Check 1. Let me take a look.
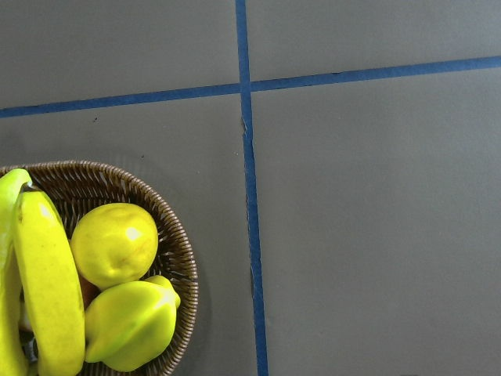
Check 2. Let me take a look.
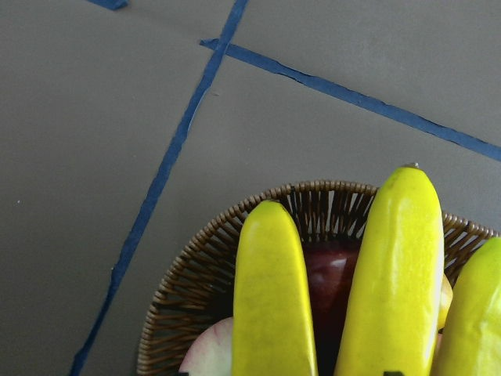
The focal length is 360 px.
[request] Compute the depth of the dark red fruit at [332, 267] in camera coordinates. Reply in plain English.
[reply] In this image, the depth of the dark red fruit at [332, 267] is roughly 20.2 cm.
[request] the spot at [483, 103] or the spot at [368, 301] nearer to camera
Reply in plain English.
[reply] Between the spot at [368, 301] and the spot at [483, 103], the nearer to the camera turns out to be the spot at [368, 301].
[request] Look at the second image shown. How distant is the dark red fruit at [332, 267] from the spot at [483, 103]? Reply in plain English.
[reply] From the spot at [483, 103] to the dark red fruit at [332, 267] it is 18.2 cm.
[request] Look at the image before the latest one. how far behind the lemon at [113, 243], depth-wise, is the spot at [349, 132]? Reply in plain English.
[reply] The depth of the spot at [349, 132] exceeds that of the lemon at [113, 243] by 5.9 cm.
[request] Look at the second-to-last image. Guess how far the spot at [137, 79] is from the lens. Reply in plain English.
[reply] The spot at [137, 79] sits 37.3 cm from the camera.
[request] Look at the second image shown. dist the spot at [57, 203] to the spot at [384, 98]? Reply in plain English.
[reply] The actual distance between the spot at [57, 203] and the spot at [384, 98] is close to 26.3 cm.
